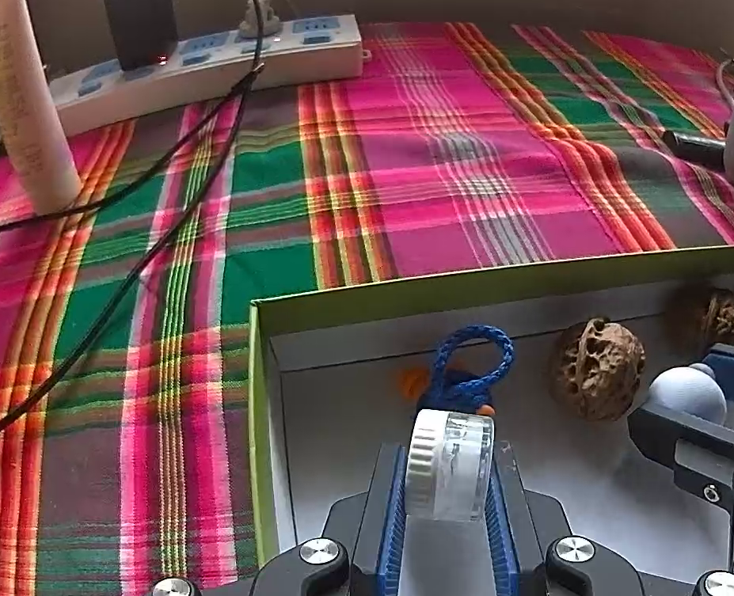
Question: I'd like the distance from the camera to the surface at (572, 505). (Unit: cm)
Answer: The camera is 12.0 cm from the surface at (572, 505).

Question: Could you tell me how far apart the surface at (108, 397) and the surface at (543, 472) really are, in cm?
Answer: 14.7 cm or so.

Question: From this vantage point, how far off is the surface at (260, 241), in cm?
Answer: 19.7 cm or so.

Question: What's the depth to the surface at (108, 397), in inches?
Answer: Roughly 6.0 in.

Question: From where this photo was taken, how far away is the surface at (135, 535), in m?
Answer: Roughly 0.123 m from the viewpoint.

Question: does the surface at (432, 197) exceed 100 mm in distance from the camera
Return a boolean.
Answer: true

